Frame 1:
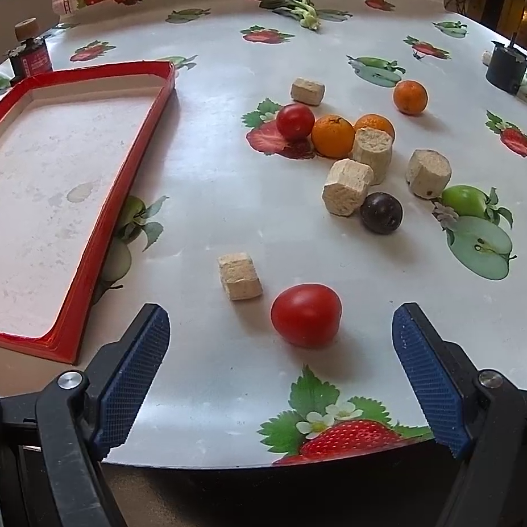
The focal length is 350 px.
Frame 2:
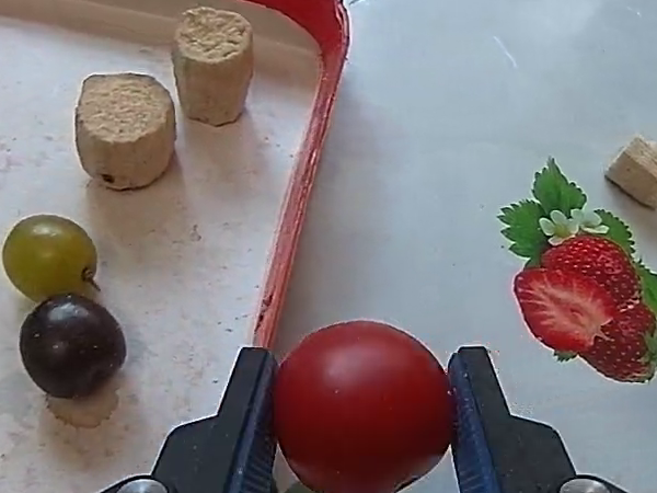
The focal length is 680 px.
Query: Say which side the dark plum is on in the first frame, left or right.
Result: Right
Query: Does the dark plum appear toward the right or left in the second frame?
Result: Left
